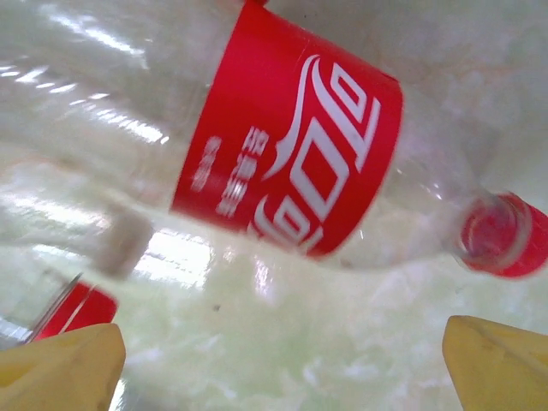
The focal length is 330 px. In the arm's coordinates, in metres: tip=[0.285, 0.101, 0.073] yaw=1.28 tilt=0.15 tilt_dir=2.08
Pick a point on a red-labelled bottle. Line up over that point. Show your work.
Red-labelled bottle: pixel (290, 163)
Spot straight below the gripper: (266, 243)
Gap right in the picture: about 0.002 m
Gap up in the picture: about 0.049 m
Picture right, in the arm's axes = (cos(yaw), sin(yaw)) = (cos(1.28), sin(1.28)) = (0.287, 0.958)
Picture up, in the arm's axes = (-sin(yaw), cos(yaw)) = (-0.958, 0.287)
Move = gap right * picture right + gap up * picture up = 0.002 * (0.287, 0.958) + 0.049 * (-0.958, 0.287) = (-0.046, 0.016) m
Target = tip + move = (0.285, 0.101) + (-0.046, 0.016) = (0.239, 0.117) m
Distance to move = sqrt((-0.046)^2 + 0.016^2) = 0.049 m
Lined up to begin with (within 0.02 m)? 0.049 >= 0.02, so no
